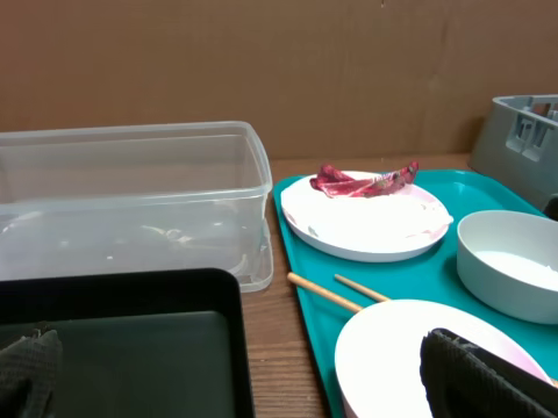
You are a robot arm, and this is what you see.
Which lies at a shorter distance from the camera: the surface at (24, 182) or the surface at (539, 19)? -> The surface at (24, 182)
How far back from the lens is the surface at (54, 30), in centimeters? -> Around 49.7 centimeters
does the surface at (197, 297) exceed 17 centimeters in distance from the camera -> Yes
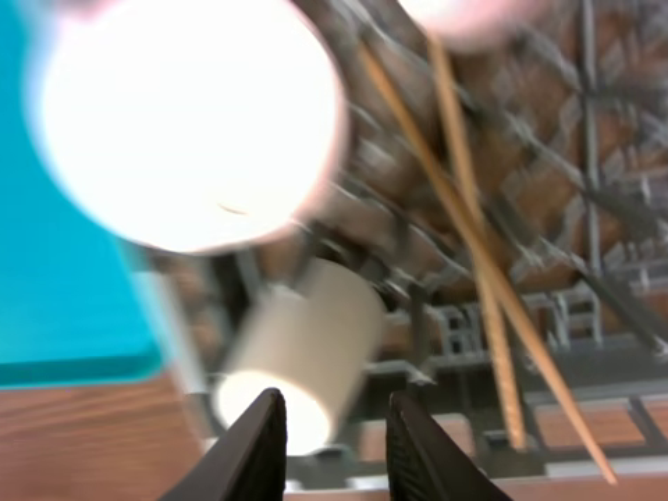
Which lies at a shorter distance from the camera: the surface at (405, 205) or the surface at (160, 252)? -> The surface at (160, 252)
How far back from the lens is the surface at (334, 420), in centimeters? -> Around 20.9 centimeters
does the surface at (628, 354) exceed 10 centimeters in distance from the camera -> Yes
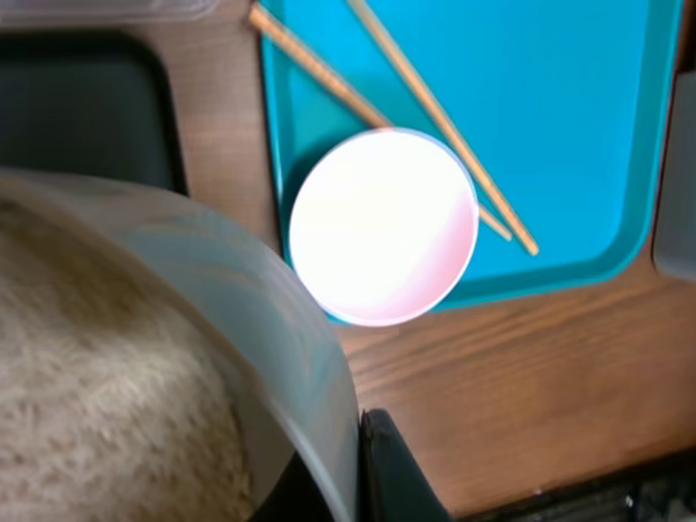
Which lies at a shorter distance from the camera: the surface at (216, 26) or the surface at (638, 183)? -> The surface at (216, 26)
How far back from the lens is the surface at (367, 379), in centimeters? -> Around 36.8 centimeters
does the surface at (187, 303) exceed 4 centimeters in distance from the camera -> Yes
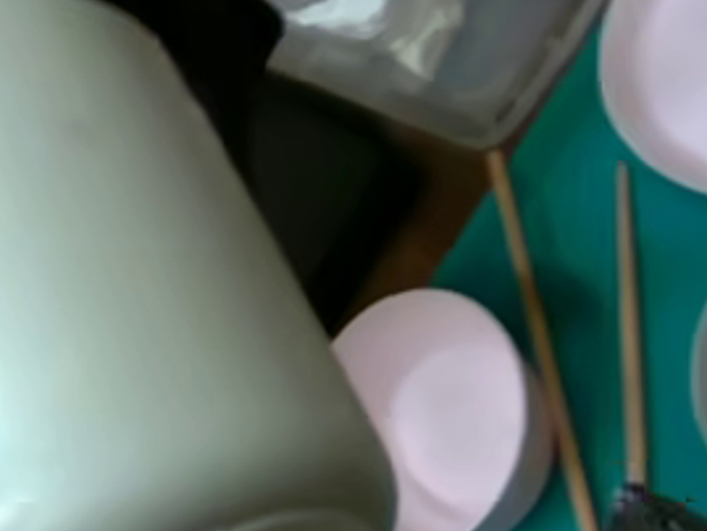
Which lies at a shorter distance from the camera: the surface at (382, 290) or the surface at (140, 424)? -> The surface at (140, 424)
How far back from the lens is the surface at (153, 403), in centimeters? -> Around 8.6 centimeters
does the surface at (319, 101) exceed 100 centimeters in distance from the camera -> No
